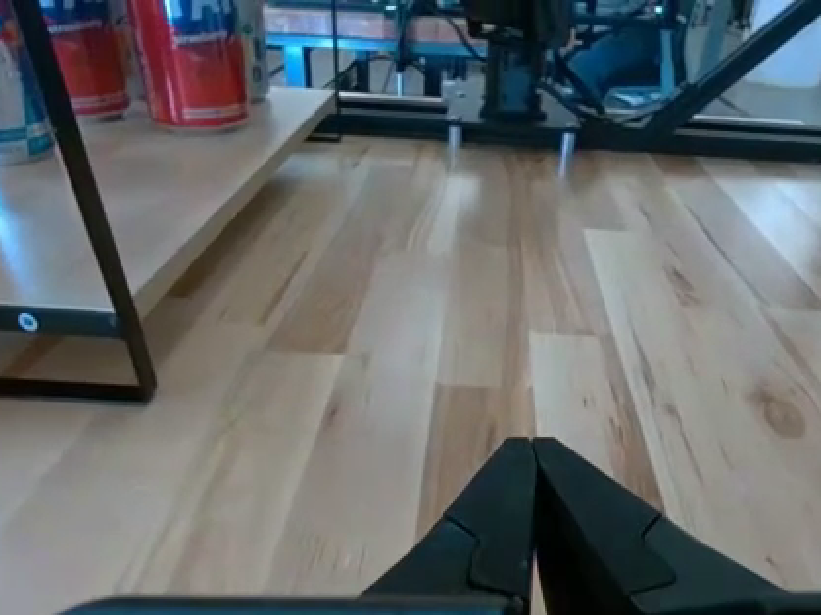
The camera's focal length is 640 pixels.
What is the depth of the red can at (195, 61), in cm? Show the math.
Actual span ≈ 6.3 cm
Endpoints: (143, 69), (242, 55)
Span in pixels = √((242 - 143)² + (69 - 55)²) = 100 px
Depth = focal length · actual span / span in pixels = 640 · 6.3 / 100 = 40.3 cm
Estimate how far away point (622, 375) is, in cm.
29.8
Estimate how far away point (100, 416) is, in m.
0.25
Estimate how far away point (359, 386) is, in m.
0.28
